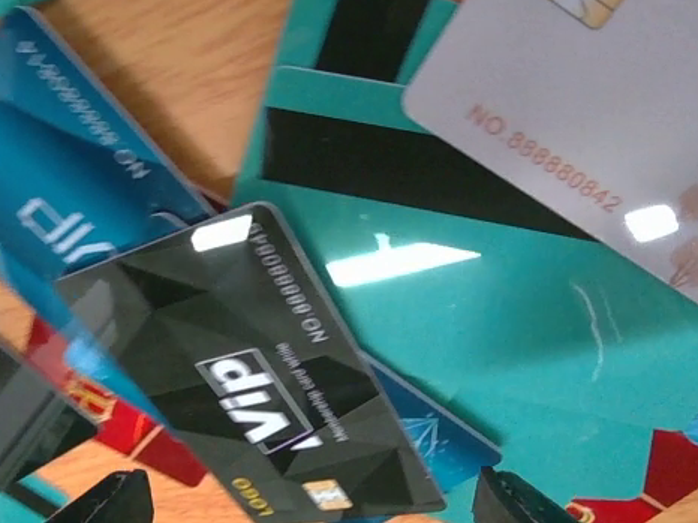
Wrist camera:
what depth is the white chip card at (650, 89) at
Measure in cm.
8.5 cm
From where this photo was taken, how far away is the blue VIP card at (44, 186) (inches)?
4.1 in
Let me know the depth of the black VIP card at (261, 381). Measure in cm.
12.1 cm
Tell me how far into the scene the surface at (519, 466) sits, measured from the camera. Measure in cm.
12.7 cm
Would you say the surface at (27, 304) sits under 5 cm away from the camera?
No
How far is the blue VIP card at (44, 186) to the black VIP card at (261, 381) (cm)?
5.6 cm
